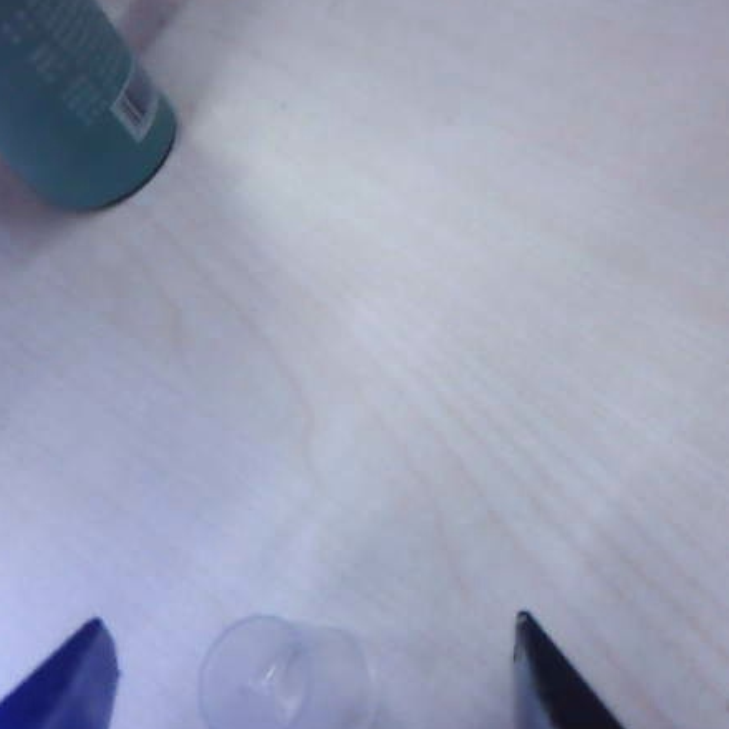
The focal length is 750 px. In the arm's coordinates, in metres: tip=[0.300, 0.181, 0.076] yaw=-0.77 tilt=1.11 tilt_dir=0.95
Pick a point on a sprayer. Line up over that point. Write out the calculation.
Sprayer: at (52, 82)
Spot straight below the gripper: (416, 677)
Error right in the image ≈ -0.076 m
Error up in the image ≈ 0.123 m
Image right, in the arm's axes = (cos(yaw), sin(yaw)) = (cos(-0.77), sin(-0.77)) = (0.718, -0.696)
Image up, in the arm's axes = (-sin(yaw), cos(yaw)) = (0.696, 0.718)
Move = error right × image right + error up × image up = -0.076 × (0.718, -0.696) + 0.123 × (0.696, 0.718) = (0.031, 0.141) m
New position = tip + move = (0.300, 0.181) + (0.031, 0.141) = (0.331, 0.322) m
Distance to move = √(0.031² + 0.141²) = 0.144 m
Lined up to begin with (within 0.02 m)? 0.144 ≥ 0.02, so no
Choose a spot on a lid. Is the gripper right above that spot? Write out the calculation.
Lid: at (284, 676)
Spot straight below the gripper: (416, 677)
Error right in the image ≈ -0.026 m
Error up in the image ≈ 0.001 m
Image right, in the arm's axes = (cos(yaw), sin(yaw)) = (cos(-0.77), sin(-0.77)) = (0.718, -0.696)
Image up, in the arm's axes = (-sin(yaw), cos(yaw)) = (0.696, 0.718)
Move = error right × image right + error up × image up = -0.026 × (0.718, -0.696) + 0.001 × (0.696, 0.718) = (-0.018, 0.019) m
New position = tip + move = (0.300, 0.181) + (-0.018, 0.019) = (0.282, 0.200) m
Distance to move = √((-0.018)² + 0.019²) = 0.026 m
Lined up (within 0.02 m)? 0.026 ≥ 0.02, so no
